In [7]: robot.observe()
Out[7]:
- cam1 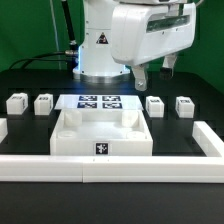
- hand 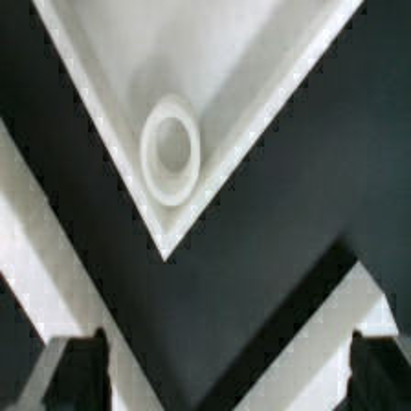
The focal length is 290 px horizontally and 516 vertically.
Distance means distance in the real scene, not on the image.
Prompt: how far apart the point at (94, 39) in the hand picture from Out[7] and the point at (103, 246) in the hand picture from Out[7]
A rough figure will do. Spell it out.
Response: Seven centimetres.

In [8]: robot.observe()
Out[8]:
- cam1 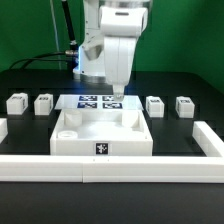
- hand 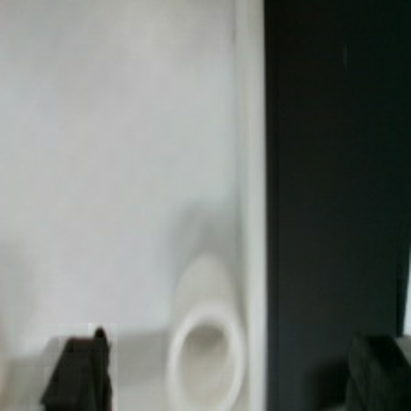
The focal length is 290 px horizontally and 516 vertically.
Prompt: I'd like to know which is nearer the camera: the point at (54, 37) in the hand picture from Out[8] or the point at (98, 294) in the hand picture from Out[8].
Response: The point at (54, 37) in the hand picture from Out[8].

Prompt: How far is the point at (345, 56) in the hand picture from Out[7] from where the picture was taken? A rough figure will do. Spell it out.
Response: Eighteen centimetres.

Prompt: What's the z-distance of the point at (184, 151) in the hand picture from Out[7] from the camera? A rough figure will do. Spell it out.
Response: Nineteen centimetres.

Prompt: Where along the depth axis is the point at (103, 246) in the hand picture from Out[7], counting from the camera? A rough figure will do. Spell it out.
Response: Nineteen centimetres.

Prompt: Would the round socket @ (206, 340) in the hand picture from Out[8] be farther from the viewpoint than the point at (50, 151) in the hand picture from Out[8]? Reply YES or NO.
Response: YES.

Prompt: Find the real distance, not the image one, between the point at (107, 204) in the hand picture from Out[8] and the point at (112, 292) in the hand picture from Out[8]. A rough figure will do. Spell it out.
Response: Three centimetres.

